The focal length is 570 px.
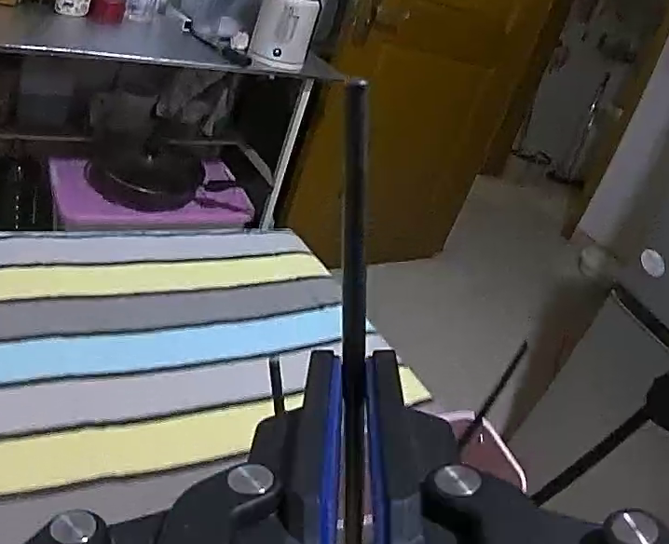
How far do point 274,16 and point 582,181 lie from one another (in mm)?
3148

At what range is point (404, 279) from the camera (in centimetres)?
217.6

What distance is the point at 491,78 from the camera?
1922 millimetres

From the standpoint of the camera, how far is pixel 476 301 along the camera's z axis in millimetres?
2209

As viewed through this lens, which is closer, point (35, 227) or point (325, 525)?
point (325, 525)

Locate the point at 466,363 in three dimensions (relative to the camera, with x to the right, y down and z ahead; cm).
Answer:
(43.4, 31.0, 185.3)

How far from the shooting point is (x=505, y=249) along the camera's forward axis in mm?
2706

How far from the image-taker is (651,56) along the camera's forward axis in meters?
2.568

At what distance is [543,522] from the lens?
73 mm

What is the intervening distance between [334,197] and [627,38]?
2.937 metres

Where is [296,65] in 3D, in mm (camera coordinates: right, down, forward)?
(-97, -509, 1353)

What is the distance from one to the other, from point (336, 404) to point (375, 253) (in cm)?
204.4

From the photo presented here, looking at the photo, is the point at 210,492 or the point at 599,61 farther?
the point at 599,61

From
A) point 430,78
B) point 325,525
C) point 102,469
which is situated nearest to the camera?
point 325,525

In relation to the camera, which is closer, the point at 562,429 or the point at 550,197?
the point at 562,429

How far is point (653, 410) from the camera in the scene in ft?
0.524

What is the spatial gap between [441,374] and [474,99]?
980 millimetres

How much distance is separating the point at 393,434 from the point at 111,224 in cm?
135.3

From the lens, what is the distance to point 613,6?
129.73 inches

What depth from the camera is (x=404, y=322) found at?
6.381ft

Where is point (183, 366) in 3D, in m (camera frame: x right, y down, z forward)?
(-0.137, 0.087, 0.503)

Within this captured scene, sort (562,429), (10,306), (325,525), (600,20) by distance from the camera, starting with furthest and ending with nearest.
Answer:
1. (600,20)
2. (562,429)
3. (10,306)
4. (325,525)

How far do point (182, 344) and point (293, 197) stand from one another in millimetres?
1276
